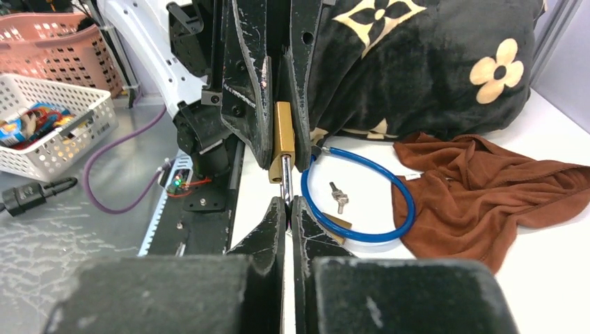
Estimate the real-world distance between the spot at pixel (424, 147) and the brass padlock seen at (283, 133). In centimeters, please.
Somewhere around 47.5 cm.
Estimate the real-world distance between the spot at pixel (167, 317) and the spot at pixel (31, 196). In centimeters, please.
Somewhere around 63.1 cm.
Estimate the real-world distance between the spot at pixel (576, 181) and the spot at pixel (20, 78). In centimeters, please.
Somewhere around 109.5 cm.
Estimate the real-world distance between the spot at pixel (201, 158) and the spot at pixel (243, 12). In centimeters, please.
Somewhere around 36.1 cm.
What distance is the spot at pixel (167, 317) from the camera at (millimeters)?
Around 31 mm.
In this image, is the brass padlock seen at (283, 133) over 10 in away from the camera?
no
